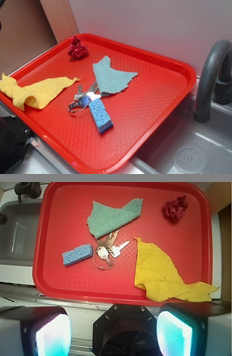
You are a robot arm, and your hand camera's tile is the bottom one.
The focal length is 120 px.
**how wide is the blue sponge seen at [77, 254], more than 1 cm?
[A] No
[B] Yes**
B

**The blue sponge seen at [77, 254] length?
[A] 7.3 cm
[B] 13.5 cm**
A

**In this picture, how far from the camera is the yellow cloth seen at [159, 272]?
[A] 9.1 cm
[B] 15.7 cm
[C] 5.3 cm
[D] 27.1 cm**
D

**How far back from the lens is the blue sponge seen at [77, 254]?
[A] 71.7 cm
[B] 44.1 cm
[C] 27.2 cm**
C

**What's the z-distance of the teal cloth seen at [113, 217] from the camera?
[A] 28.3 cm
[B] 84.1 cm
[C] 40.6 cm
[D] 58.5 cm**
A

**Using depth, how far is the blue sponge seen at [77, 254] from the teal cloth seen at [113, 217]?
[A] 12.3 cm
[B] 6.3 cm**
A

